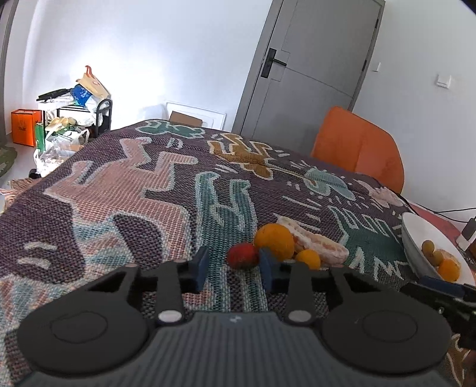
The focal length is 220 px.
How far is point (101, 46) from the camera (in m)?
1.169
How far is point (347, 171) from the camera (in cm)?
49.9
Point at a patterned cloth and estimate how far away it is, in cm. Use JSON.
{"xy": [154, 191], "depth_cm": 22.1}
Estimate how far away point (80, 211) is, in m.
0.163
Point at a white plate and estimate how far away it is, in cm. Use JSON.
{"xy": [420, 230], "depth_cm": 30.1}
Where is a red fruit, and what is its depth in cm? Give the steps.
Location: (242, 257)
Opposite edges: (242, 243), (242, 269)
Apparent span = 269 - 243 = 26 px
Actual span ≈ 2.0 cm
Depth = focal length · actual span / apparent span = 220 · 2.0 / 26 = 16.9 cm
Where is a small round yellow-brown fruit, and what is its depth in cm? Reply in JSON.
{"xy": [309, 254], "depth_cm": 17.9}
